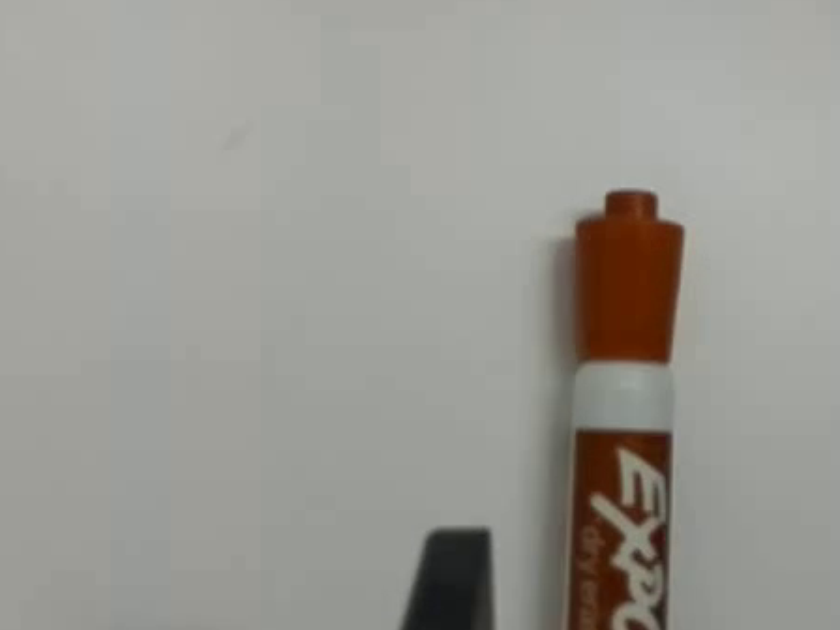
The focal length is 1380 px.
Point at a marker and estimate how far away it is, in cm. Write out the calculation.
Location: (629, 244)
Edges: (571, 497), (671, 501)
Span in pixels = √((671 − 571)² + (501 − 497)²) = 100 px
Physical span ≈ 1.7 cm
Distance = focal length × physical span ÷ span in pixels = 1380 × 1.7 ÷ 100 = 23.5 cm
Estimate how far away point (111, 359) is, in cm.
22.3
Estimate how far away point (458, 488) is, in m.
0.234
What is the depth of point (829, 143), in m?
0.249
